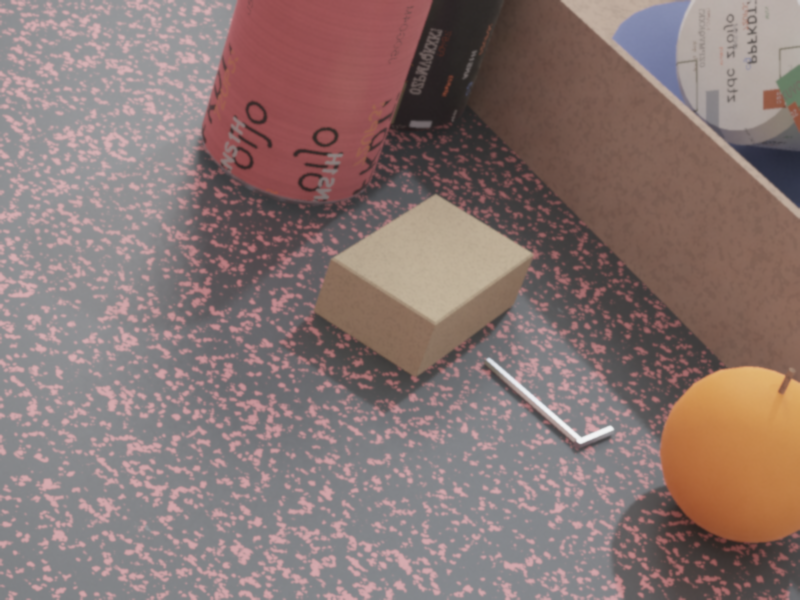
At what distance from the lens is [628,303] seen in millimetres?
887

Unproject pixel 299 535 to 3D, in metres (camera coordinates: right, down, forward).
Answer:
(-0.033, 0.078, 0.711)

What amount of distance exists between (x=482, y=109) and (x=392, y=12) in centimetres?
15.8

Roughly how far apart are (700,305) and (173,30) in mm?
268

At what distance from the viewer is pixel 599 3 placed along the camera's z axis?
110.5 centimetres

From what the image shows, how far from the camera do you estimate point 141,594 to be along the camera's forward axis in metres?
0.668

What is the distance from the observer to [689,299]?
2.895 ft

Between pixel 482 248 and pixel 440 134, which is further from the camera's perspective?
pixel 440 134

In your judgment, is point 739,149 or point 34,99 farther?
point 739,149

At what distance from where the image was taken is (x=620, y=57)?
898 mm

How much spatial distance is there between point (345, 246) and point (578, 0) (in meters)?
0.298

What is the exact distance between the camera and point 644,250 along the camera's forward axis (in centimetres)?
90.0

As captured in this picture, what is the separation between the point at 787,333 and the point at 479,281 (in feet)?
0.412

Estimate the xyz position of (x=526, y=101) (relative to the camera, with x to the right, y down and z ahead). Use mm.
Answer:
(56, -88, 950)

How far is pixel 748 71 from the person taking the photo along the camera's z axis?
0.957 meters

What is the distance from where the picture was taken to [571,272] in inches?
35.16

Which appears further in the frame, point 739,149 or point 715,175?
point 739,149

